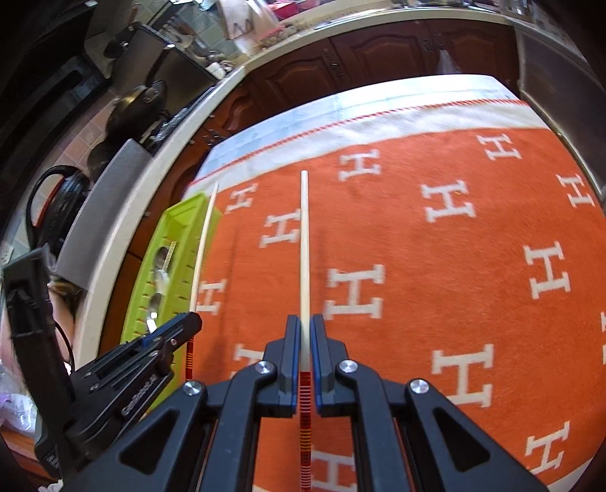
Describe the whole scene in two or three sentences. A wide-angle view shows a gripper holding a pale stick upright in the image over an orange cloth patterned with white H shapes. To the left are a similar stick and a yellow-green basket with metal utensils in it, next to part of another dark device. Behind them, a pale countertop curves around dark reddish-brown wooden cabinets, with black cookware on the left.
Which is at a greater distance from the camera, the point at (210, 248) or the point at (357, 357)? Looks like the point at (210, 248).
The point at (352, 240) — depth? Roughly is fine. It's roughly 20 cm from the lens.
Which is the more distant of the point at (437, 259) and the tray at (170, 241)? The tray at (170, 241) is further.
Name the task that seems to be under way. Putting chopsticks into a cutlery basket
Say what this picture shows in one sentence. A dark two-fingered gripper holds a pale chopstick with a red patterned end above an orange cloth with white H shapes, in a kitchen.
